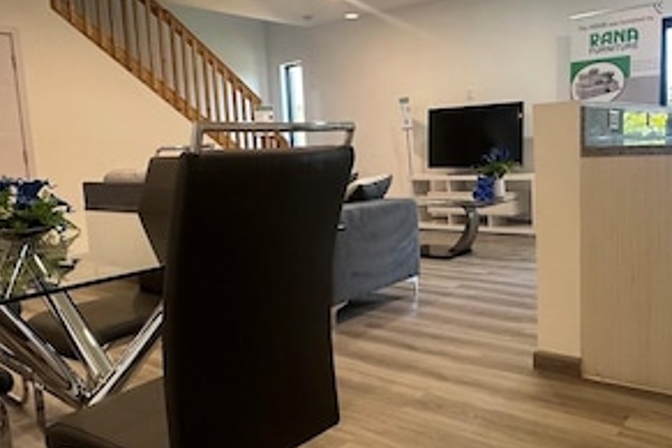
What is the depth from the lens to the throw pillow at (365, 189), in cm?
365.9
